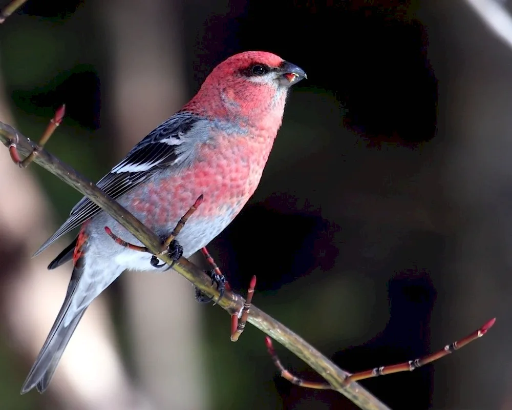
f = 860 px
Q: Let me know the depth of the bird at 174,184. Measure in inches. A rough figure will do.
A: The camera is 16 in from the bird at 174,184.
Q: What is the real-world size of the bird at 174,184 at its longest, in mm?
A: 203 mm.
